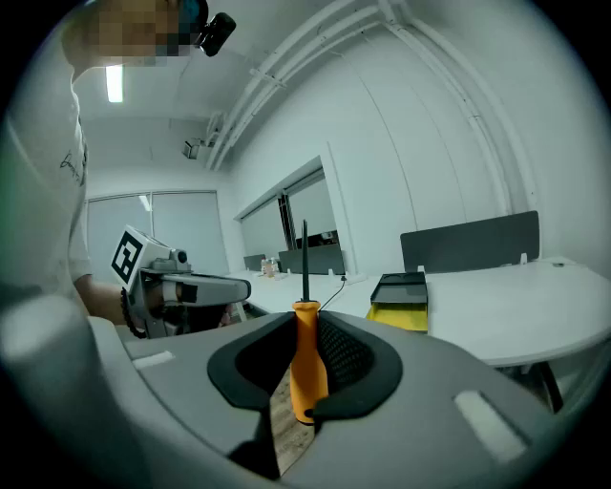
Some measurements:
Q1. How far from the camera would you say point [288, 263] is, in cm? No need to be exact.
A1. Close to 153 cm.

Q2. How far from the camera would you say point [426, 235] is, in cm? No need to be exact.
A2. Close to 64 cm.

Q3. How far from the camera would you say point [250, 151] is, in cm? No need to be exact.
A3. Close to 198 cm.

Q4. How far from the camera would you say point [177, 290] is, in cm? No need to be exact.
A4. Close to 13 cm.

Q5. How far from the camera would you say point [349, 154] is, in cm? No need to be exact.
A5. Close to 98 cm.

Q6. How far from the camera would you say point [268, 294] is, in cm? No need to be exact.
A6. Close to 99 cm.

